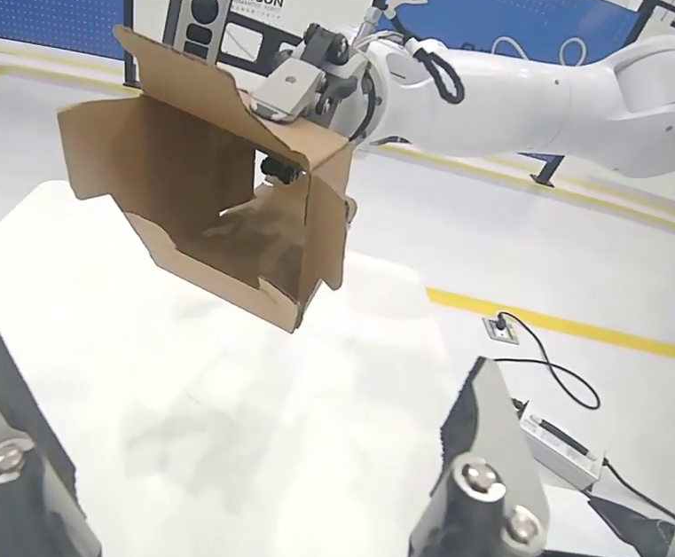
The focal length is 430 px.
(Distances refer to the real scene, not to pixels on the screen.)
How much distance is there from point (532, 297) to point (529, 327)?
0.810ft

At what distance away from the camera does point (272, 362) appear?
453 millimetres

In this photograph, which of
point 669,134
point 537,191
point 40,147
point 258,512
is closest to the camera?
point 258,512

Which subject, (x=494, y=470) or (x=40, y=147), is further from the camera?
(x=40, y=147)

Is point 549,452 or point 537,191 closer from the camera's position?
point 549,452

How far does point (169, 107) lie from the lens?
7.71 inches

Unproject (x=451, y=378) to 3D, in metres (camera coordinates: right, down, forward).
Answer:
(0.137, 0.122, 0.537)

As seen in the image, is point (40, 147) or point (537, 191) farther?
point (537, 191)

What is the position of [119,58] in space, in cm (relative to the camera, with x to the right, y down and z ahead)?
(-139.2, -143.6, 269.3)

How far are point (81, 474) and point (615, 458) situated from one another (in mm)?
1593

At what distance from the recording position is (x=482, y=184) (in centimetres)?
301.9

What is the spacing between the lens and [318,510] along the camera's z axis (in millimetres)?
337

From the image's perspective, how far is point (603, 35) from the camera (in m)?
2.803

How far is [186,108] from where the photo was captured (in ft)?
0.555

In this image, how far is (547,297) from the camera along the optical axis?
6.804 ft

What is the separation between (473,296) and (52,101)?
248.9 centimetres

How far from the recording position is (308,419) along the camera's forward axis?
1.345 ft

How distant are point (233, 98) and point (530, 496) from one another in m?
0.131

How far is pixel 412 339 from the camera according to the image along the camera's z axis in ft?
1.881

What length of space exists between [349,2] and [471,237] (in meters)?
1.529

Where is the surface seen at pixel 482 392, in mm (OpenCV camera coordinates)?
(35, 28, 109)

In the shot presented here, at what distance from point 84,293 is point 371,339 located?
34.6cm

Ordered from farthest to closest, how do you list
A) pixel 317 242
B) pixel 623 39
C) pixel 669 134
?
pixel 623 39 → pixel 669 134 → pixel 317 242
